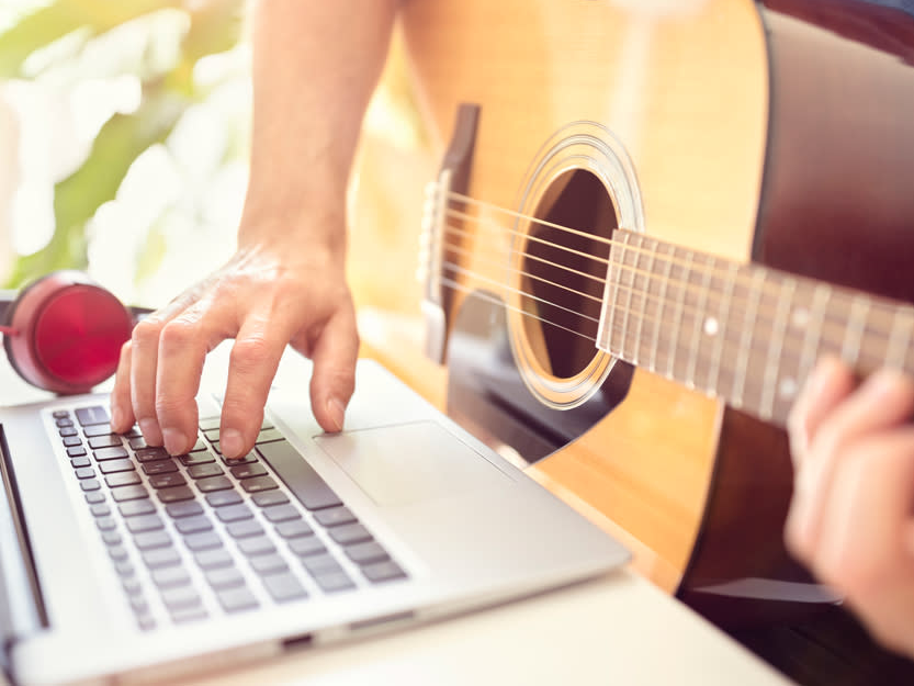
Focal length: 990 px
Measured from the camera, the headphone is 698 mm away.
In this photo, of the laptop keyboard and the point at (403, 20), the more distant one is the point at (403, 20).
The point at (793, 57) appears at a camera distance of 494 mm.
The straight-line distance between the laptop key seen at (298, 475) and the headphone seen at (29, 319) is 294 mm.
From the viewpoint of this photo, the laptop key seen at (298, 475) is 533 mm away.
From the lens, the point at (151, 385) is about 581 mm away.
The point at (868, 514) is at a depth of 365 mm.
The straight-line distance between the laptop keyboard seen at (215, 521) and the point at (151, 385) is 140 mm.
